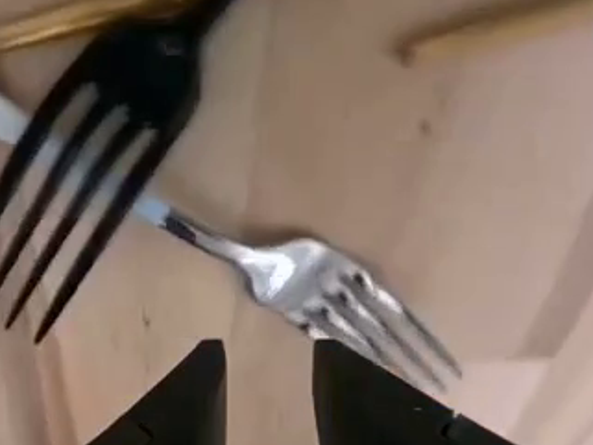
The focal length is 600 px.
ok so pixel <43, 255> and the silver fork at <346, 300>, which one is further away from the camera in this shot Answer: The silver fork at <346, 300>
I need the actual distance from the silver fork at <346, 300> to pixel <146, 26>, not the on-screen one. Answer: 0.077 meters
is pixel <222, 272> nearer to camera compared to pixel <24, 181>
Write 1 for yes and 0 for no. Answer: 0
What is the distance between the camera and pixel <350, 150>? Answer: 0.120 meters
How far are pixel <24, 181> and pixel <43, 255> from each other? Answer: 0.018 meters
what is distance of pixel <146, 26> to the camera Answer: 0.095 meters
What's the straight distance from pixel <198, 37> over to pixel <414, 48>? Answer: 0.039 meters
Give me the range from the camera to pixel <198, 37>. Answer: 0.097 meters
